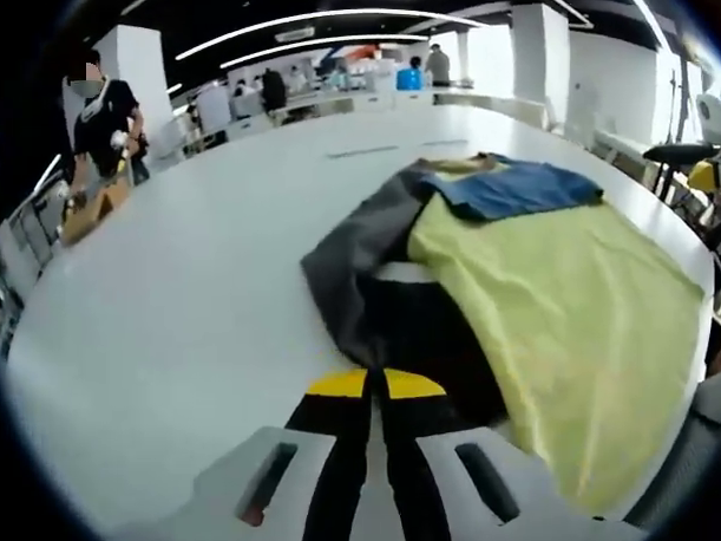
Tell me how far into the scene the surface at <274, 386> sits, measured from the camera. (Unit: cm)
14.2

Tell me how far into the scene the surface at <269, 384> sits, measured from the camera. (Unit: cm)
14.4

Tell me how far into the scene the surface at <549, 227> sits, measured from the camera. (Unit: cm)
20.6

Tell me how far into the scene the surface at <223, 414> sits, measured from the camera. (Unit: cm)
12.9

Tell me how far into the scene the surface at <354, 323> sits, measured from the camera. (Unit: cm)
14.7

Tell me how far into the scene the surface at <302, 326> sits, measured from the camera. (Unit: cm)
17.0

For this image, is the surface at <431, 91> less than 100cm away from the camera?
No.

